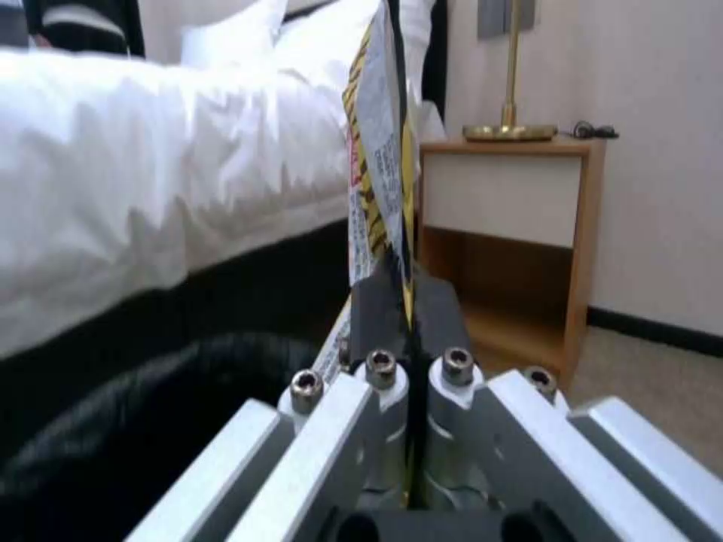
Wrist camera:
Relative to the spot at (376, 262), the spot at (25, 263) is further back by 23 cm.
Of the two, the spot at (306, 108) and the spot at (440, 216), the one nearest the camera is the spot at (306, 108).
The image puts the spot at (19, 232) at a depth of 37 cm.
